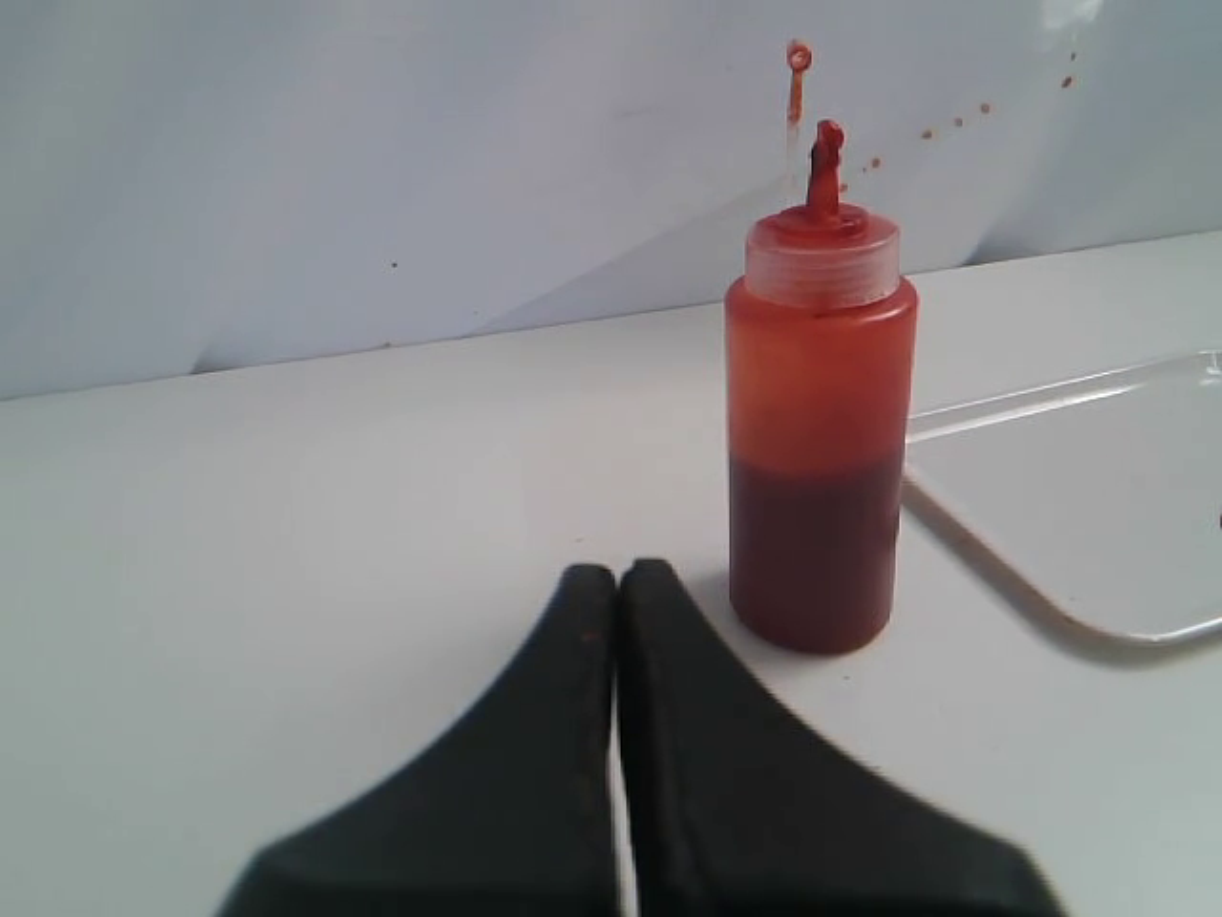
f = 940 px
What is the real-world size of the bottle at its longest?
(1) 16 inches
(2) 8 inches
2
Checking: how far is the bottle from my camera right now?
(1) 23 inches
(2) 12 inches
(3) 85 inches
(4) 44 inches
2
In the actual world, the tray near (1079, 486) is how far from the bottle near (821, 310)?
(1) 15 inches
(2) 6 inches
(3) 10 inches
3
